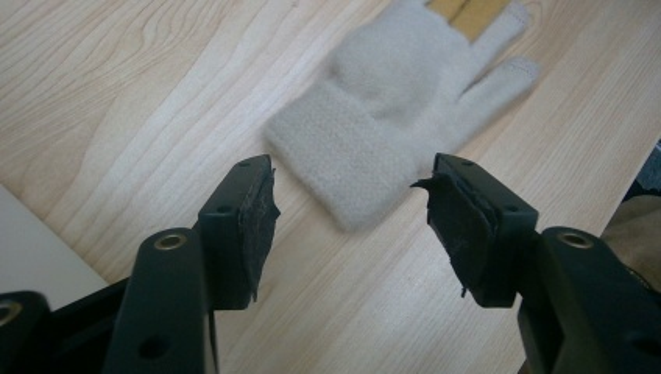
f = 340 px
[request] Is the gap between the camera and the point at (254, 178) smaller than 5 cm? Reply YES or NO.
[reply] NO
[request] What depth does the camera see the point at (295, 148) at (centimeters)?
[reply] 17.2 cm
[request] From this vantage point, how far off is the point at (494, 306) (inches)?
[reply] 3.3 in
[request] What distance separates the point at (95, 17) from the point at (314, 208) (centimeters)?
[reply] 17.2 cm
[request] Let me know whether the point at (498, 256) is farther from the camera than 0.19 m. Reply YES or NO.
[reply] NO
